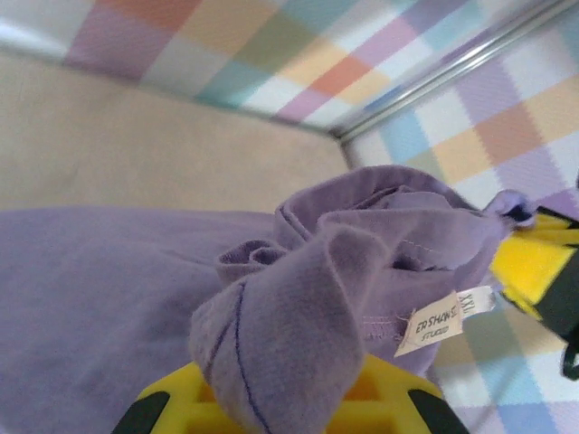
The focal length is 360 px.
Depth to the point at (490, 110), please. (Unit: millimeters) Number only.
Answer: 671
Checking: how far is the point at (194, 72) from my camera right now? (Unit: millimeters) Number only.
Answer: 462
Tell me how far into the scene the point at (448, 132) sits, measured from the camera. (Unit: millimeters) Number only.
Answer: 720
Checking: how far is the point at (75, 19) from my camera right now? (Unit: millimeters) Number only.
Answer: 333
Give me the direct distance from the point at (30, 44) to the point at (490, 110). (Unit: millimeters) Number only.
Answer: 721
